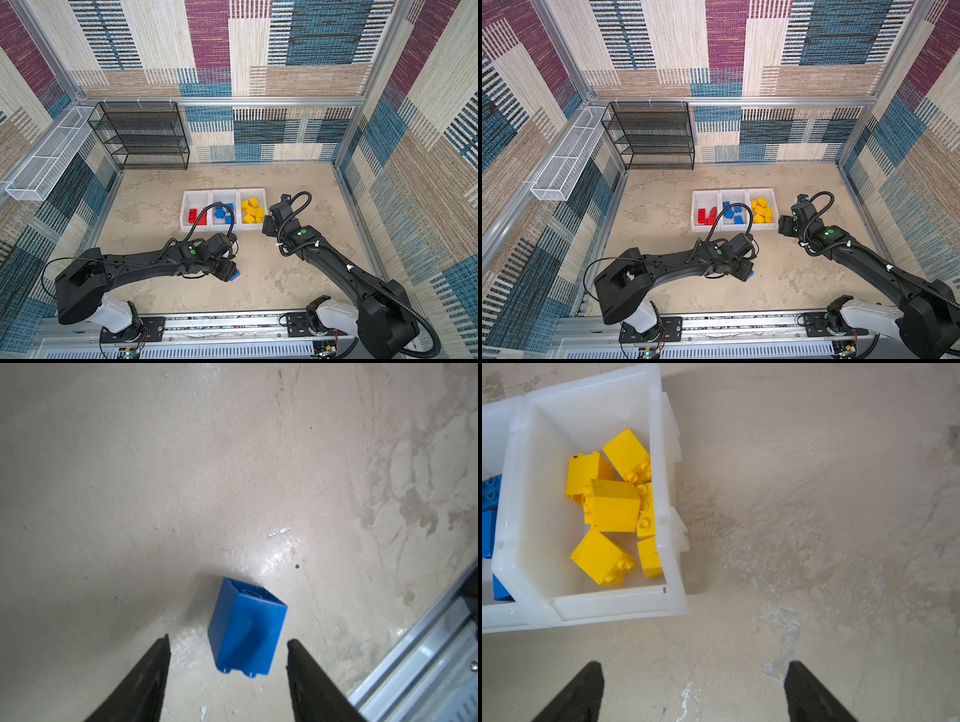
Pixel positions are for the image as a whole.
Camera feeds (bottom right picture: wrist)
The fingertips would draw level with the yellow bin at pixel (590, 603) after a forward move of 89 mm.
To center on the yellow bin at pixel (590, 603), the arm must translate left.
